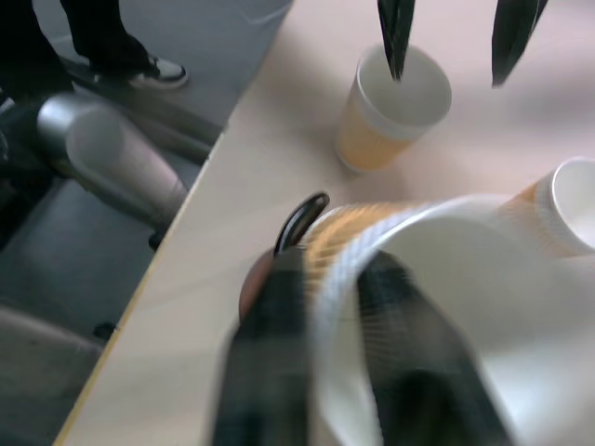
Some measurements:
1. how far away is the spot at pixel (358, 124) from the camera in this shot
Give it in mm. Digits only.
271
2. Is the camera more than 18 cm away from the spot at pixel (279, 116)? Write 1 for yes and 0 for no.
1
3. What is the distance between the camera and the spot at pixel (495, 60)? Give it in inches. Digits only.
6.4
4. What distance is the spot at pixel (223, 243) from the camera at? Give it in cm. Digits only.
28.2
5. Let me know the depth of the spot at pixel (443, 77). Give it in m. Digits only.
0.259
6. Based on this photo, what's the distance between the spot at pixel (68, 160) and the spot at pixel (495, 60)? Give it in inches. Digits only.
15.0
